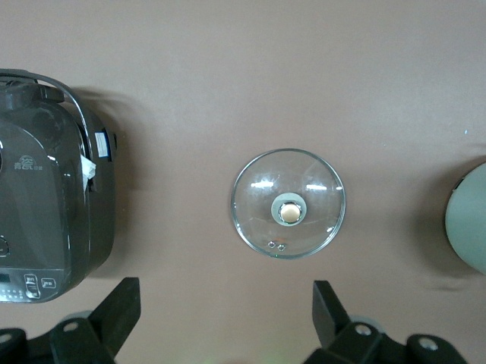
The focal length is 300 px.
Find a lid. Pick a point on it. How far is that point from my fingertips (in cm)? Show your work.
Where the fingertips would meet: pixel (226, 296), depth ≈ 16.4 cm
Lid: pixel (287, 197), depth ≈ 59.0 cm
Ahead = object depth - fingertip depth = 59.0 - 16.4 = 42.6 cm
Right of the fingertips ≈ 9.4 cm
Down from the fingertips ≈ -3.8 cm
Straight-line distance = sqrt(ahead^2 + right^2 + down^2) = sqrt(42.6^2 + 9.4^2 + (-3.8)^2) = 43.8 cm
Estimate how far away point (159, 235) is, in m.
0.650
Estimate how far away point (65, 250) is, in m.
0.461
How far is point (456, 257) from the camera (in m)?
0.626
